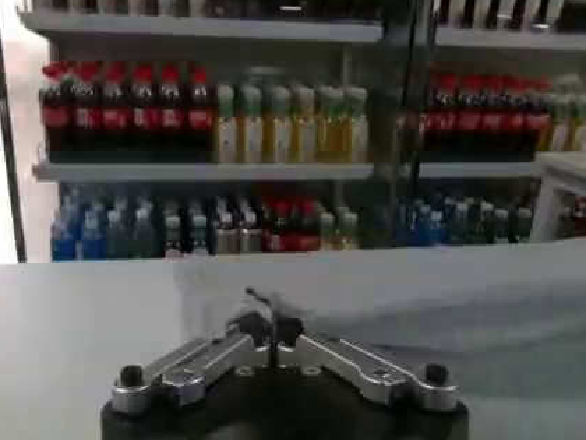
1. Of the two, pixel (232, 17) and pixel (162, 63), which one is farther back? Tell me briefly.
As for pixel (232, 17) and pixel (162, 63), the farther away is pixel (162, 63).
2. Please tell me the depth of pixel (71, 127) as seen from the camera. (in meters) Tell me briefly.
Pixel (71, 127) sits 1.09 metres from the camera.
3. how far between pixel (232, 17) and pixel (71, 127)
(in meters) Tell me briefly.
As the crow flies, pixel (232, 17) to pixel (71, 127) is 0.49 metres.
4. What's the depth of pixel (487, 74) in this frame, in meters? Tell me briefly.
The depth of pixel (487, 74) is 1.65 metres.
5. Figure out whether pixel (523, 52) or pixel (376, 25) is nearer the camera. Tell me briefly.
From the camera's viewpoint, the closer of pixel (376, 25) and pixel (523, 52) is pixel (376, 25).
